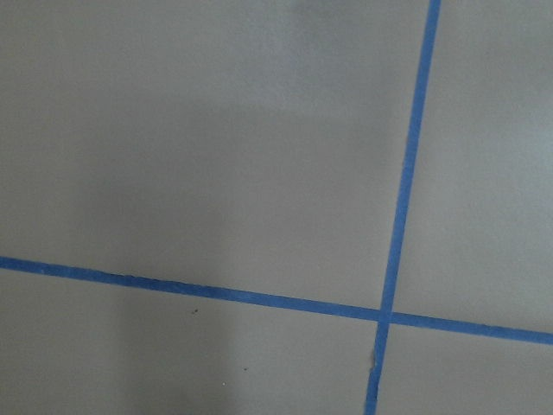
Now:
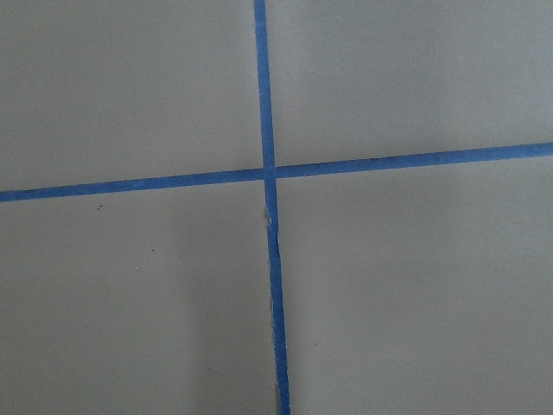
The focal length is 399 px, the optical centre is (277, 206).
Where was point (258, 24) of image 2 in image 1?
[407, 164]
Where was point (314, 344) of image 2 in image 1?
out of view
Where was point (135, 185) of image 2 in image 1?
[240, 296]
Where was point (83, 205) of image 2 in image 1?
[175, 304]
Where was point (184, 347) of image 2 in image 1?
out of view
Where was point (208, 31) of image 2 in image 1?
[354, 156]
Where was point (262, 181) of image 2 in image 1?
[375, 323]
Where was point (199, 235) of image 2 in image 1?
[298, 364]
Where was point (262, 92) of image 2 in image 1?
[395, 234]
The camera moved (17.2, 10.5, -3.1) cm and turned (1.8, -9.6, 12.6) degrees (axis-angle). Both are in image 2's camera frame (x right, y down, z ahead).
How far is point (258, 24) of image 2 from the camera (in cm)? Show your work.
In image 1: (407, 164)
Lens distortion: small
With the camera's turn undone = (407, 164) rotated by (-1.8, 9.6, -12.6) degrees = (473, 137)
Shift in x = 473 - 258 = 215 px
Pixels from centre = 473 - 277 = 196 px
Depth = (focal length × move right - pixels from centre × move ahead) / shift = (399 × 17.2 - 196 × (-3.1)) / 215 = (6862.8 - (-607.6)) / 215 = 7470.4 / 215 = 34.7 cm
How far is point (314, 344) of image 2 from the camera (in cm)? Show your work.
In image 1: out of view, so can't triangulate
Depth by eye ≈ 33.8 cm
